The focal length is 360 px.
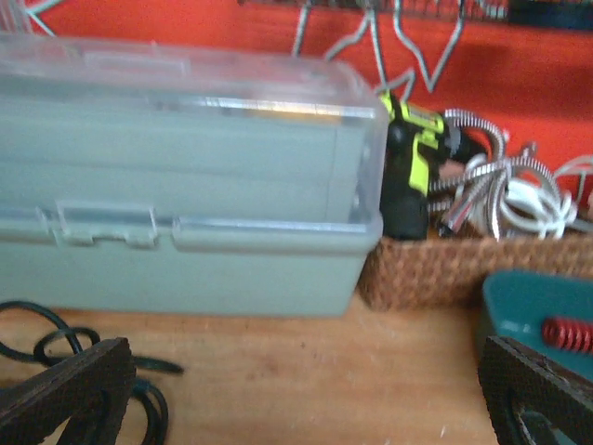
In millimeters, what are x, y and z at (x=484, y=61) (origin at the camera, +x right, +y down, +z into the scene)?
(239, -204, 454)

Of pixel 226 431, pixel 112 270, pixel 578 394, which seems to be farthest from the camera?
pixel 112 270

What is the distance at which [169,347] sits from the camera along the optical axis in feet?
1.044

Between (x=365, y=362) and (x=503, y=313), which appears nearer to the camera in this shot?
(x=365, y=362)

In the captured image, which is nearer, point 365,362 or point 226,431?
point 226,431

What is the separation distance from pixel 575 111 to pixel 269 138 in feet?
1.536

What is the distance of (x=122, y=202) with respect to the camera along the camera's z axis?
0.280 metres

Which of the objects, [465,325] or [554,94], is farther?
[554,94]

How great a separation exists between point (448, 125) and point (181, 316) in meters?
0.377

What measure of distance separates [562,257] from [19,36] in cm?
56.9

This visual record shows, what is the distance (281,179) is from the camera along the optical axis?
0.276 m

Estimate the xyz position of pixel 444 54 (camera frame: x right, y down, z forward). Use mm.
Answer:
(185, -210, 448)

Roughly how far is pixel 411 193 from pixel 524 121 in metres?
0.270

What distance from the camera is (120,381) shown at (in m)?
0.090

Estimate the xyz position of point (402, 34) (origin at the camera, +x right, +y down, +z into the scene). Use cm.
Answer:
(13.0, -22.9, 43.9)

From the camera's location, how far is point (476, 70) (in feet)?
1.507

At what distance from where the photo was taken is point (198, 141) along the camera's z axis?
0.259 meters

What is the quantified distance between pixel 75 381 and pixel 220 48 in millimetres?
451

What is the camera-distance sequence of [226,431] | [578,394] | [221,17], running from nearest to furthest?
[578,394], [226,431], [221,17]

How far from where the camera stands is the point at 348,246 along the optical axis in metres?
0.294

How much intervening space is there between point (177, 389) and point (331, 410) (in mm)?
123

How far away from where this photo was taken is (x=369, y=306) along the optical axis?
38.0cm

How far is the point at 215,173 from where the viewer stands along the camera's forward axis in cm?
27.1
